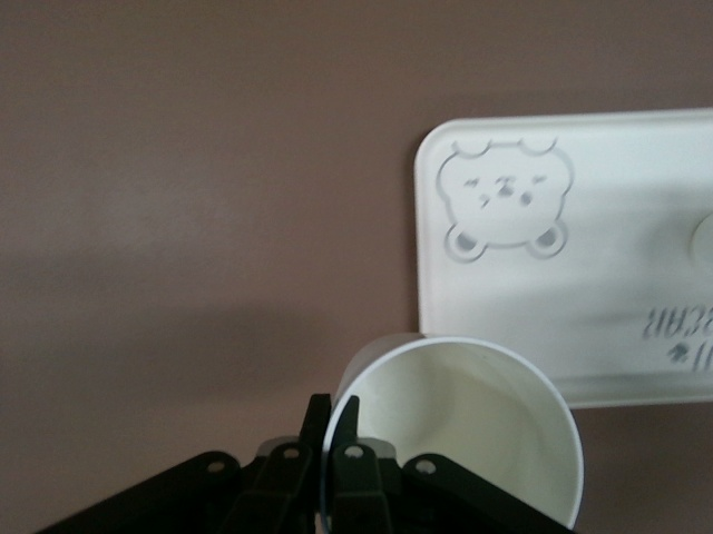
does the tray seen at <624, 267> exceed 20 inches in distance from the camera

Nope.

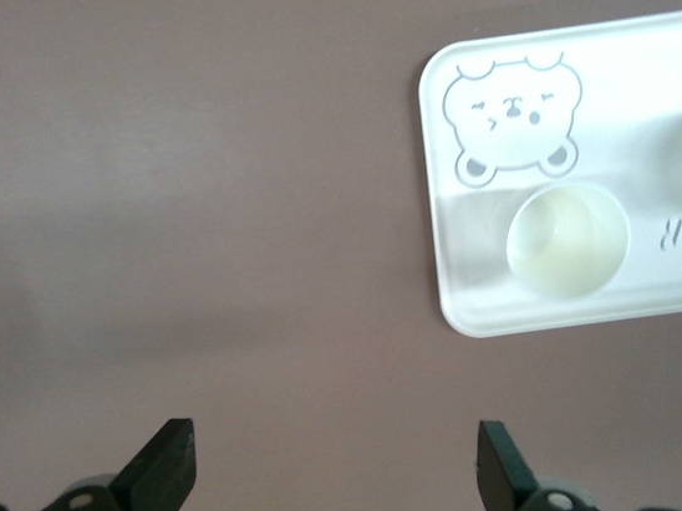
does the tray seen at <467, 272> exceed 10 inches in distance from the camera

Yep.

